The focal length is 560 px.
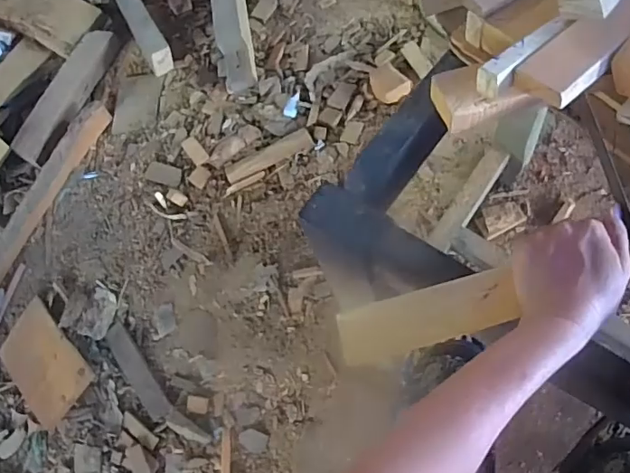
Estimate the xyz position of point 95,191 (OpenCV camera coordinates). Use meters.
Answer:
(-0.597, -0.122, 1.418)

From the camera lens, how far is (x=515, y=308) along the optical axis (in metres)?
0.425

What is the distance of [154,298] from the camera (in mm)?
1276

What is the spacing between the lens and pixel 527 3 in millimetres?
513

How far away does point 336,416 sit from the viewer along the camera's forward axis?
42.90 inches

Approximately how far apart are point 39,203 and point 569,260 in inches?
55.41

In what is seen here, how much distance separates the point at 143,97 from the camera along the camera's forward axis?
1.498m

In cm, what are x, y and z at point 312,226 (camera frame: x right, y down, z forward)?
(-0.3, -1.0, 53.9)

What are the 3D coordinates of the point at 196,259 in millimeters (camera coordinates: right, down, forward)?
(-282, 53, 1302)

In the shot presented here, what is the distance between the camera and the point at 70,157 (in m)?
1.432

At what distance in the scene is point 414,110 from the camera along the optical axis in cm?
54.3

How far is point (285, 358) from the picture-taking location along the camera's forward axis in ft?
3.809

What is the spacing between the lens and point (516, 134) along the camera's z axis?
3.339ft
